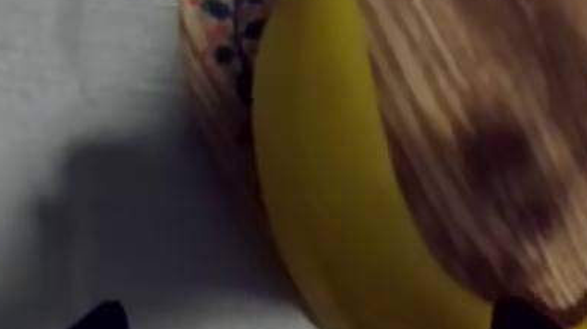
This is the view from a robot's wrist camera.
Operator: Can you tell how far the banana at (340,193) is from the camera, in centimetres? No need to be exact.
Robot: 12
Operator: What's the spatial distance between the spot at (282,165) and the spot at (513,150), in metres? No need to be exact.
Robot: 0.08
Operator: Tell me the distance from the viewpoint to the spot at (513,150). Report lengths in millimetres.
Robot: 162
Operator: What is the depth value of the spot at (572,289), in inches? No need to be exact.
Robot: 7
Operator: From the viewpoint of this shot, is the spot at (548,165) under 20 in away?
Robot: yes
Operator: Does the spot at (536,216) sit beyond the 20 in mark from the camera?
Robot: no
